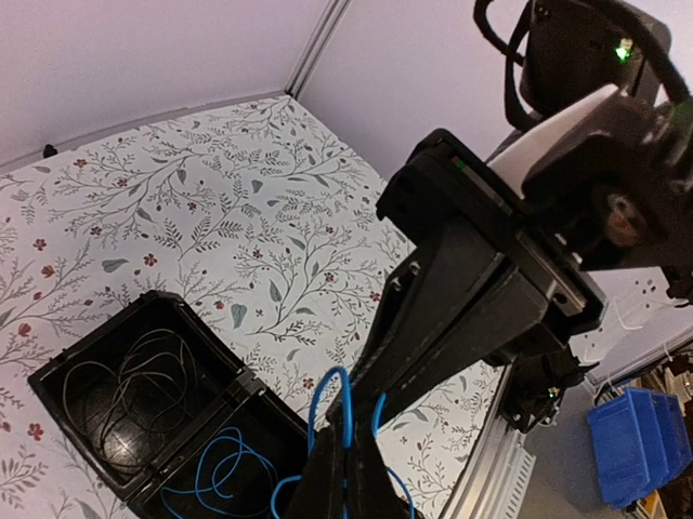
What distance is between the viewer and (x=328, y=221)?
588mm

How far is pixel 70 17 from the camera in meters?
0.30

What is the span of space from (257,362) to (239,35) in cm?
54.7

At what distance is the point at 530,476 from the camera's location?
18.15 inches

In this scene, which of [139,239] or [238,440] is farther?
[139,239]

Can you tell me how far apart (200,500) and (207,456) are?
45mm

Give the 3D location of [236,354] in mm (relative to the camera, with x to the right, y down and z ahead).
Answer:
(-118, 110, 387)

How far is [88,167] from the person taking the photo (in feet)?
1.38

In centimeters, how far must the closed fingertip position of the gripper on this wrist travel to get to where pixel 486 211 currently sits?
8.8

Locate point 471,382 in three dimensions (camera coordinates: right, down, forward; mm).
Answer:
(199, 199, 528)

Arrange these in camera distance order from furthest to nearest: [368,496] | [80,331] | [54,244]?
[54,244], [80,331], [368,496]

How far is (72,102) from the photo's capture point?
398 millimetres

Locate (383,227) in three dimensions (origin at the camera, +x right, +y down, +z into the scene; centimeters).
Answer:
(7.2, -4.8, 64.8)

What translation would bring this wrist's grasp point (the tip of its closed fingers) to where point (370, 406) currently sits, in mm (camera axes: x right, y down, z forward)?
(8, -4, 17)

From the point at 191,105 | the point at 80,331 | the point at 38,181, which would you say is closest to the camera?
the point at 80,331

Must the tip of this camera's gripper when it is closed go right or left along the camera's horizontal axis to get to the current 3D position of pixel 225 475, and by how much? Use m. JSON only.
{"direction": "left", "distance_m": 0.113}

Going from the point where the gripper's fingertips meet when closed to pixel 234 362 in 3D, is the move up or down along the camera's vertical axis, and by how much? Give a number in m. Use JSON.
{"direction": "down", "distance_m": 0.053}

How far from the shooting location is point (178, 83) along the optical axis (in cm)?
54.6

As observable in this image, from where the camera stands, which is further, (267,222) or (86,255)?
(267,222)

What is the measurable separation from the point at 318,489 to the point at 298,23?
0.79 meters

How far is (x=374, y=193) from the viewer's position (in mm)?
697

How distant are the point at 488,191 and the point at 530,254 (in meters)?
0.03

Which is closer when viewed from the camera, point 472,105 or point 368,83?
point 472,105

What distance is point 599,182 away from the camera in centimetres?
6.7

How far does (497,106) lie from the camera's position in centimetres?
60.8

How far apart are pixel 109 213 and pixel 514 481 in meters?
0.68

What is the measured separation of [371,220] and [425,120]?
0.25 m
